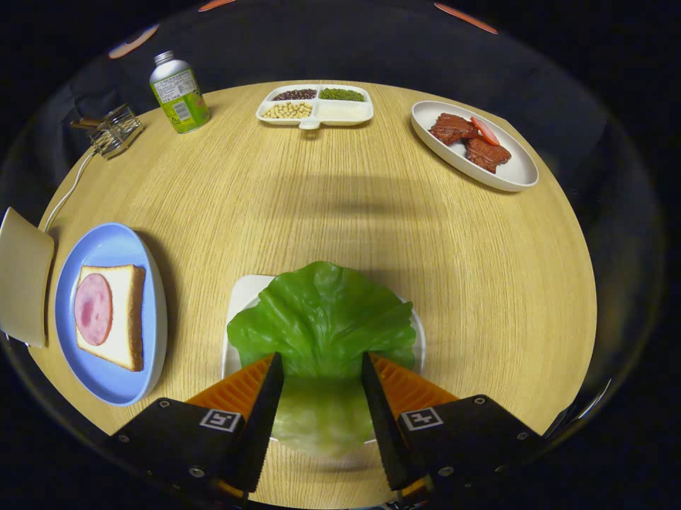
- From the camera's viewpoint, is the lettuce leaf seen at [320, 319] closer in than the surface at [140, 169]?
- Yes
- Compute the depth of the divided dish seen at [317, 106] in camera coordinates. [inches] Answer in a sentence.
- Looking through the camera, the divided dish seen at [317, 106] is about 9.8 inches away.
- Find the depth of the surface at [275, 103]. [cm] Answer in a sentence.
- Relative to the camera, the surface at [275, 103] sits at a depth of 25.5 centimetres.
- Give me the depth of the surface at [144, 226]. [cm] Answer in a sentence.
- The surface at [144, 226] is at a depth of 18.5 centimetres.
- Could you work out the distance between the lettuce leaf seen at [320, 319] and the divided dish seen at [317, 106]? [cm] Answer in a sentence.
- A straight line from the lettuce leaf seen at [320, 319] to the divided dish seen at [317, 106] would be 29.4 centimetres long.
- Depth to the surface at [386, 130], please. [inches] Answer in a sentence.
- The surface at [386, 130] has a depth from the camera of 9.7 inches.
